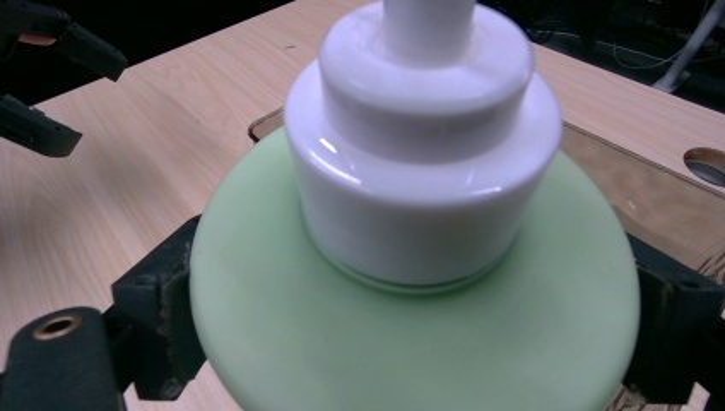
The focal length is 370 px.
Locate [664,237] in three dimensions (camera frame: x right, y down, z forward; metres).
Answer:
(0.198, 0.021, 0.241)

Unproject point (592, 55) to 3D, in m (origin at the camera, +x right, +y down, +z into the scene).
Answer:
(1.001, -0.648, 1.602)

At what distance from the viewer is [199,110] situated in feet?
1.305

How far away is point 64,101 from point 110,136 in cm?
10.2

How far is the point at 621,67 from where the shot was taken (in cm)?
153.7

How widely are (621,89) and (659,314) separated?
1.384 feet

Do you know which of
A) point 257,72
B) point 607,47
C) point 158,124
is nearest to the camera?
point 158,124

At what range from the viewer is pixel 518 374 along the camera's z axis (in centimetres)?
5.0

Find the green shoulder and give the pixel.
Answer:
[411, 341]

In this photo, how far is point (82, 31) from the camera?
281 mm

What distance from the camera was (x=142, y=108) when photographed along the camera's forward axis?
0.404 metres

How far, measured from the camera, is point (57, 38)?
270mm

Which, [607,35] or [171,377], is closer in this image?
[171,377]

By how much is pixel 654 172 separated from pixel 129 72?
534 millimetres

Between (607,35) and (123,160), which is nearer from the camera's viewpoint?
(123,160)

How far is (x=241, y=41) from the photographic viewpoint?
491mm

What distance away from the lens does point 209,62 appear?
18.12 inches

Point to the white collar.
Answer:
(419, 172)

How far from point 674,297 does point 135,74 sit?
21.15 inches
